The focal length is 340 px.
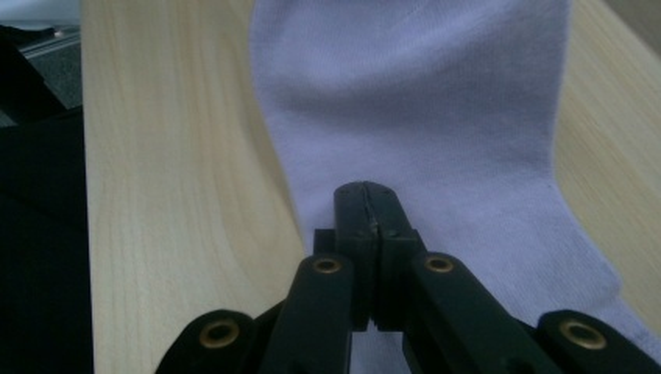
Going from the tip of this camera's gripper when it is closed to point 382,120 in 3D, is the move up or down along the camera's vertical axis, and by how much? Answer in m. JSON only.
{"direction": "up", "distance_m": 0.031}

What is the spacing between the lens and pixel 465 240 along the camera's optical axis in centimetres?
11.3

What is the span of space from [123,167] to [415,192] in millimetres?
111

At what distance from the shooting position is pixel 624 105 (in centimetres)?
12.9

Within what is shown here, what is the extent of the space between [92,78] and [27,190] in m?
0.101

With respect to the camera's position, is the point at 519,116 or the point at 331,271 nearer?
the point at 331,271

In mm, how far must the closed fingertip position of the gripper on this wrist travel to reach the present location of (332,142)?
30

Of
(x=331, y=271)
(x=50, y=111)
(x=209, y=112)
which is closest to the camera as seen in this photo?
(x=331, y=271)

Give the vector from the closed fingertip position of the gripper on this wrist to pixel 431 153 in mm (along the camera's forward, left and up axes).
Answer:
(-1, -24, 18)

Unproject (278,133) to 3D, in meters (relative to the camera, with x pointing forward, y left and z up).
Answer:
(0.134, 0.020, 0.021)

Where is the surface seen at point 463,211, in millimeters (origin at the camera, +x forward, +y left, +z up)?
(117, -46, -8)

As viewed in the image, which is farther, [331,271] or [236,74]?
[236,74]

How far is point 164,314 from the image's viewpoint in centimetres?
11.0

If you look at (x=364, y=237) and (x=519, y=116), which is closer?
(x=364, y=237)

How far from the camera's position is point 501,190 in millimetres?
119

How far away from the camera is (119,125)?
0.140m

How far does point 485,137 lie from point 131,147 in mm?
137

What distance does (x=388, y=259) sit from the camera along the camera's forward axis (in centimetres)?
7.0

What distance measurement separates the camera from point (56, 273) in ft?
0.586

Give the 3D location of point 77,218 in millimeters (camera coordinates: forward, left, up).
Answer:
(192, 144, -18)

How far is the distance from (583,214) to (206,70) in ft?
0.513

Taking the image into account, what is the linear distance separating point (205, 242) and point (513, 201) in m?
0.108

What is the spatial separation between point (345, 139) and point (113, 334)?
101mm

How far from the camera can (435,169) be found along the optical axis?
0.111 m

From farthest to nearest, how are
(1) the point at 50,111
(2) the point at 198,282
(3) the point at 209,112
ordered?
(1) the point at 50,111
(3) the point at 209,112
(2) the point at 198,282

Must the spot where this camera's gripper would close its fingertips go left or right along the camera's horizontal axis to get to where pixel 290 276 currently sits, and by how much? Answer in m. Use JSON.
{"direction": "left", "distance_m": 0.022}

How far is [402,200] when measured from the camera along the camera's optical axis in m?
0.106
